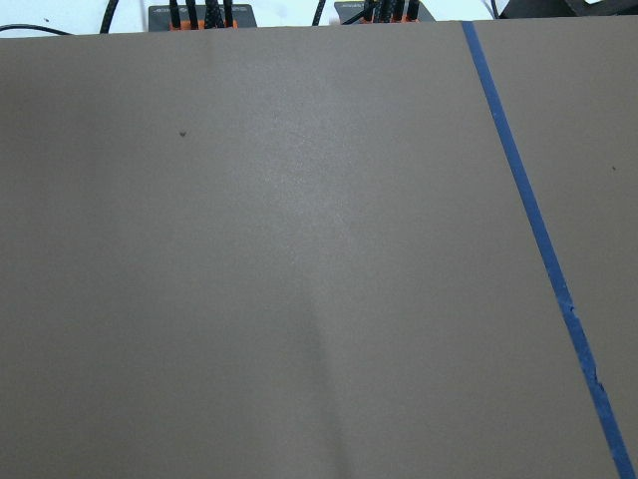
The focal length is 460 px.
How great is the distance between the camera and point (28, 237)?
0.799 feet

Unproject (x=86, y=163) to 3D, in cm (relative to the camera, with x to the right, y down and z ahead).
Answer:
(-13.5, -4.3, 26.6)

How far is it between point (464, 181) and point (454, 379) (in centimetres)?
12.7

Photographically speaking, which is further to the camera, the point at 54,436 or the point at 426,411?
the point at 426,411

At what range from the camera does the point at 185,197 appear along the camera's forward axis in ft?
0.882

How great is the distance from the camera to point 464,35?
35.0cm

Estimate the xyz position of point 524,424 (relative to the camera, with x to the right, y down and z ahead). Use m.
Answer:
(0.113, 0.103, 0.255)

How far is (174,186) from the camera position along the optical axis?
0.887 ft

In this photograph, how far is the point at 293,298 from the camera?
25.8cm

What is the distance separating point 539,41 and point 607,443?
28.9 cm

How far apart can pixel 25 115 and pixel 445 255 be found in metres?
0.264

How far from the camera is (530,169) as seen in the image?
1.039 ft

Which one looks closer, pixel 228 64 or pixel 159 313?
pixel 159 313

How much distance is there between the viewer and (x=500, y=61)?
34.7cm

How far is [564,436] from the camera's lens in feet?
0.840

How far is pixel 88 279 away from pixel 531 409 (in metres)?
0.253

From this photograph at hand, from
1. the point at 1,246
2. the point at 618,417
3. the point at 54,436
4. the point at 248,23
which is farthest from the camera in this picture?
the point at 248,23

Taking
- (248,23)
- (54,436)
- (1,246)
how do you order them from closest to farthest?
(54,436), (1,246), (248,23)

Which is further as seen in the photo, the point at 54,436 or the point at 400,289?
the point at 400,289

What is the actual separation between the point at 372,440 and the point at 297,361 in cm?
5.6

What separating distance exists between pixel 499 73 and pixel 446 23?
56mm

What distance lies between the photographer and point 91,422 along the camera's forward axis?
0.221m

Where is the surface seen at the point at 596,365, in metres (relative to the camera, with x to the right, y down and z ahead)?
(0.165, 0.076, 0.274)
